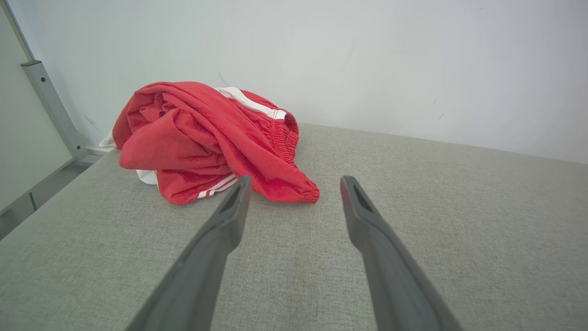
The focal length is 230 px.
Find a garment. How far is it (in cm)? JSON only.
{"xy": [207, 142], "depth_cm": 21.2}
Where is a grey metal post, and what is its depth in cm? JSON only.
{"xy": [51, 106], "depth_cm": 57.2}
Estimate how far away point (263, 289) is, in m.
0.180
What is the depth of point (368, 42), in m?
0.481
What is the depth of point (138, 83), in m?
0.588
